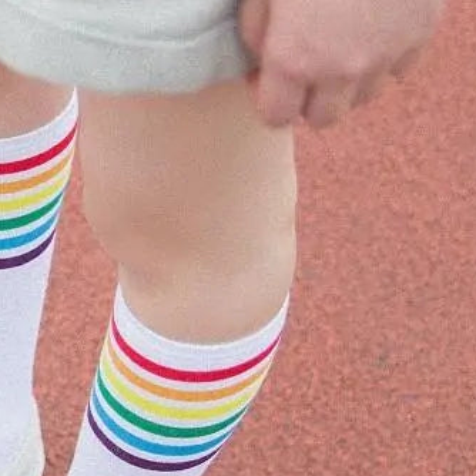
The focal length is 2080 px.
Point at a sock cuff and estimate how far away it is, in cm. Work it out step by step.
Position in the image: (197, 351)
Edges: (110, 334), (274, 349)
Span in the image = √((274 − 110)² + (349 − 334)²) = 165 px
Real span ≈ 10.1 cm
Distance = focal length × real span ÷ span in the image = 2080 × 10.1 ÷ 165 = 127.3 cm
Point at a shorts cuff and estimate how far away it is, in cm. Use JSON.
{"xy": [63, 40], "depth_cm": 105.7}
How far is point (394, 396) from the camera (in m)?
1.759
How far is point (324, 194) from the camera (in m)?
1.914
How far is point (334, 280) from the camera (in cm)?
184.6
